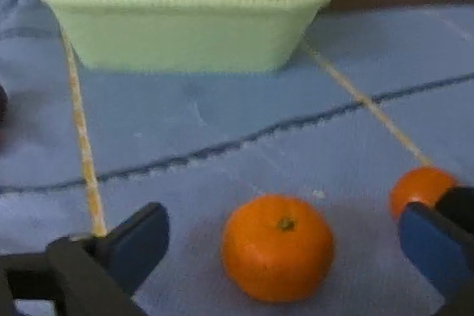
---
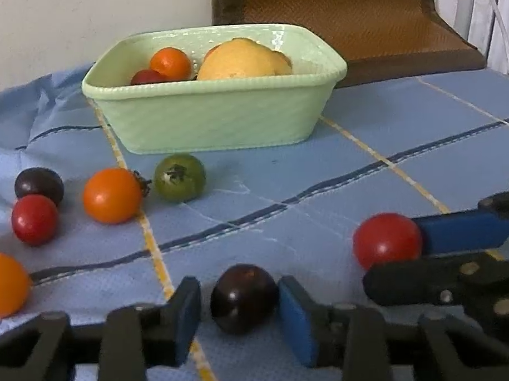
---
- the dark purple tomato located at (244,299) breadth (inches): 1.0
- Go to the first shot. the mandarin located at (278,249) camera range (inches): 5.5
